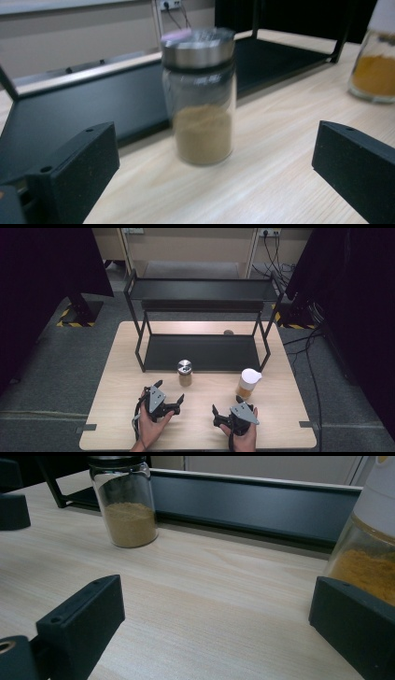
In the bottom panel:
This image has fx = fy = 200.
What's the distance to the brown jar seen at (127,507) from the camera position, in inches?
10.5 in

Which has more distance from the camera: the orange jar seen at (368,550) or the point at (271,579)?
The point at (271,579)

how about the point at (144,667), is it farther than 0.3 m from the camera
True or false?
False

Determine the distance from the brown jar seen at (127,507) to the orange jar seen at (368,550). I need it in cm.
25.6 cm

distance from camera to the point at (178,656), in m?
0.170 m

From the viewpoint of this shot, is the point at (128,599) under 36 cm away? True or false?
True

